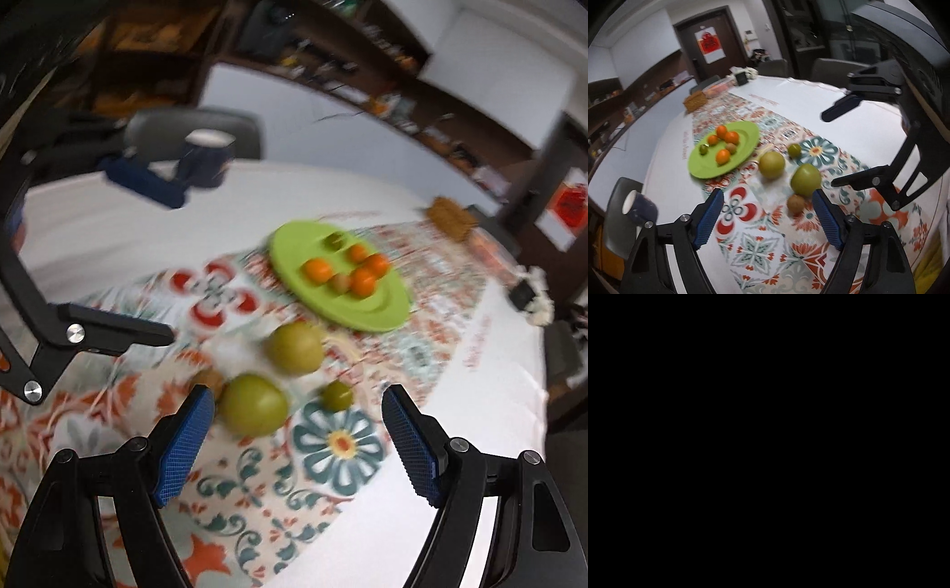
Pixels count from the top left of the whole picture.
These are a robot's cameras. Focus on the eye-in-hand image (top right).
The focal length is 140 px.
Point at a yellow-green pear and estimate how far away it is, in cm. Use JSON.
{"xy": [772, 164], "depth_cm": 22.6}
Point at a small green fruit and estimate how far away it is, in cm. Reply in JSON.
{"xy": [703, 149], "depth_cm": 36.7}
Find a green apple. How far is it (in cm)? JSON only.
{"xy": [805, 179], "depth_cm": 18.7}
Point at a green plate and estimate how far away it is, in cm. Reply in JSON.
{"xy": [744, 132], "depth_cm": 38.7}
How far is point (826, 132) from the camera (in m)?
0.304
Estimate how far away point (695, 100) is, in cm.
81.5
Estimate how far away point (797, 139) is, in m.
0.318
